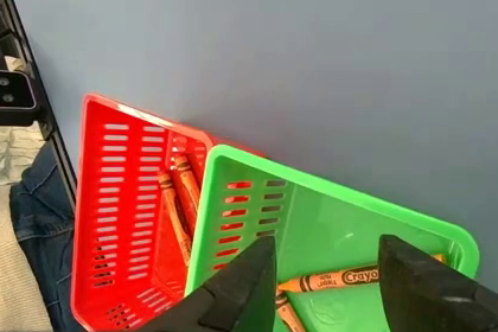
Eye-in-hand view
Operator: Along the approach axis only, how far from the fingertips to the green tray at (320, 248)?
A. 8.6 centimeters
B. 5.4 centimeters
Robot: A.
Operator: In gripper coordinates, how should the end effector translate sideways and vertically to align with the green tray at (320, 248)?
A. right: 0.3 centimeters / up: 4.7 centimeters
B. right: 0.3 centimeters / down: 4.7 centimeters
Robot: B.
